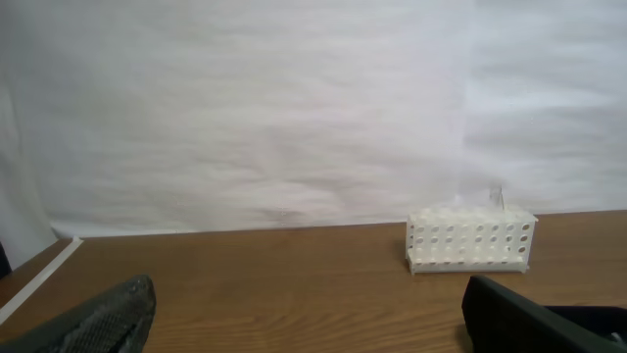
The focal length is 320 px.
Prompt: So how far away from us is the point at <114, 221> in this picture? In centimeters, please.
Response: 70.9 cm

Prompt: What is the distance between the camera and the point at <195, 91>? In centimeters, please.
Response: 61.4 cm

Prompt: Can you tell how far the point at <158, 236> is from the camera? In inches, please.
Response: 27.3 in

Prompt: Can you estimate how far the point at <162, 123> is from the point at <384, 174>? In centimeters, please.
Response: 46.2 cm

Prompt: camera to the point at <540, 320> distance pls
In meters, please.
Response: 0.067 m

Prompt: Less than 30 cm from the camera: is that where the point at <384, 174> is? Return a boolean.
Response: false

